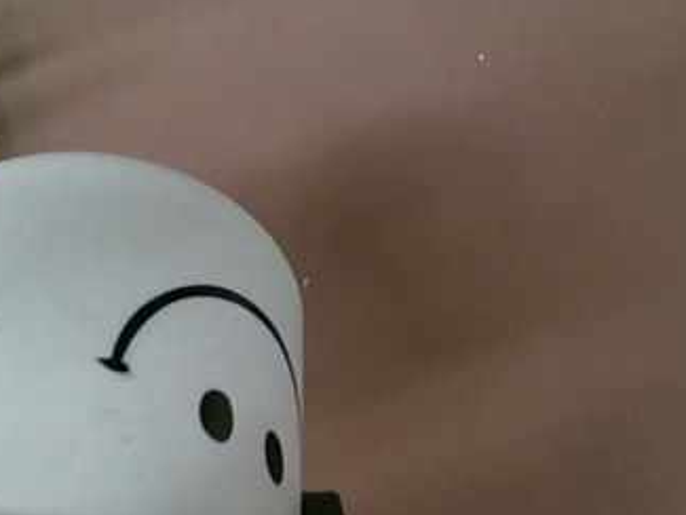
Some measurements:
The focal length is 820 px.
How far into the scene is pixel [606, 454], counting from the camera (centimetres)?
around 45.6 centimetres

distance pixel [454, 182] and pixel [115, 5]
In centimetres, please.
around 19.1 centimetres

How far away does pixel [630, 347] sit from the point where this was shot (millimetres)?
around 439 millimetres

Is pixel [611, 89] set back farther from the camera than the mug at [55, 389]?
yes

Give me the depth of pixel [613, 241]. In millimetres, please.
around 424 millimetres

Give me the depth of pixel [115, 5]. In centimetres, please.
around 39.9 centimetres

